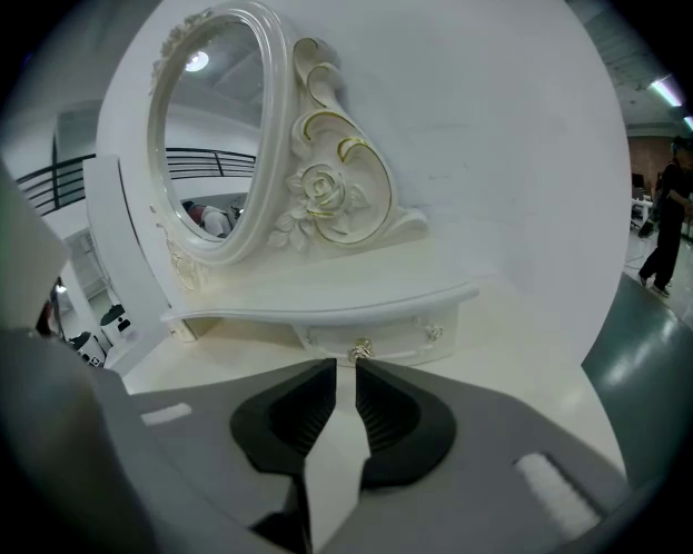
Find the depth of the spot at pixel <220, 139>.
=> approx. 2.791 m
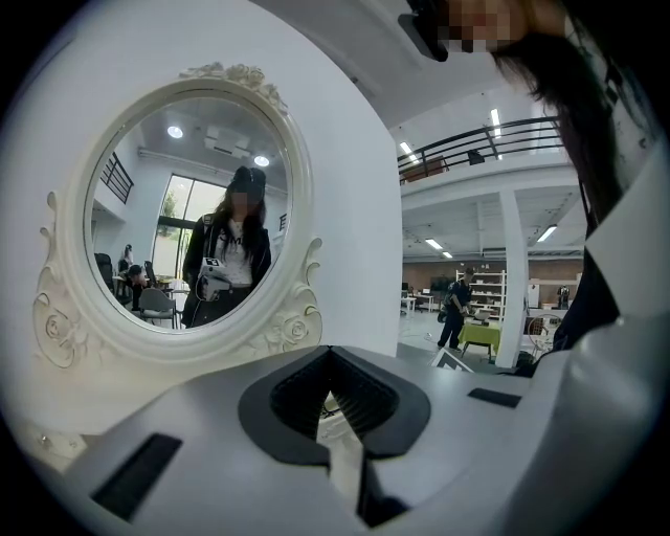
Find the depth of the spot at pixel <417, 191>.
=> approx. 2.428 m
